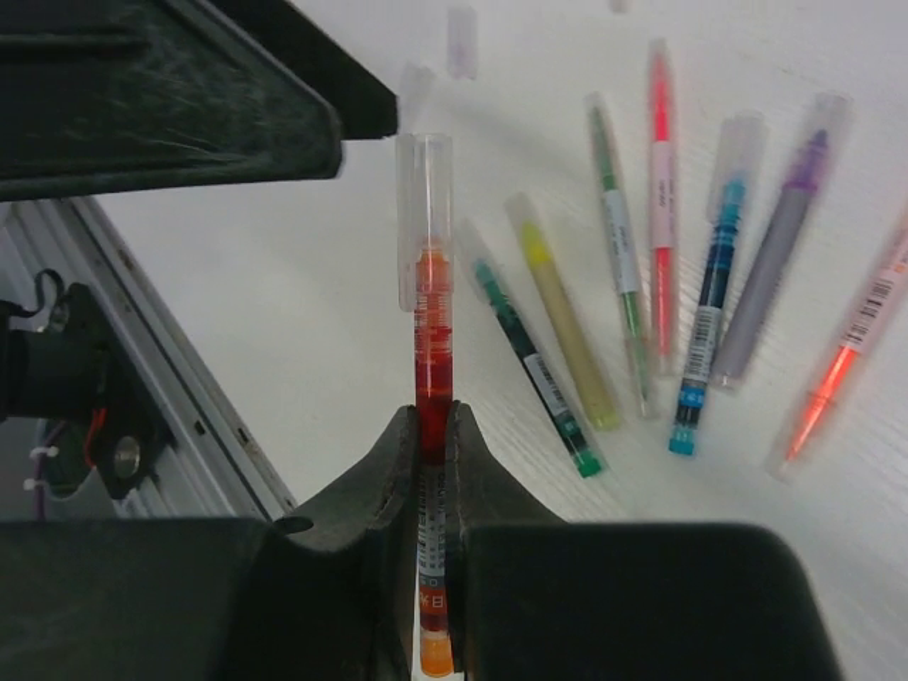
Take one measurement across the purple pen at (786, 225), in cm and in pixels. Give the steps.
Real span: about 12.1 cm
Edge pixels: (725, 386), (837, 96)
Span in the image = sqrt((837 - 725)^2 + (386 - 96)^2) = 311 px
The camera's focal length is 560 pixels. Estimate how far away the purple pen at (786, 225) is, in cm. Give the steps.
Distance from the camera = focal length * real span / span in the image = 560 * 12.1 / 311 = 21.8 cm
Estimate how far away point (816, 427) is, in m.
0.201
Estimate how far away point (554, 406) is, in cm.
24.6
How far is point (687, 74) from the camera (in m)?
0.247
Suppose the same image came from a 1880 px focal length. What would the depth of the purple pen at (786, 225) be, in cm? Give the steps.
Distance from the camera = focal length * real span / span in the image = 1880 * 12.1 / 311 = 73.1 cm
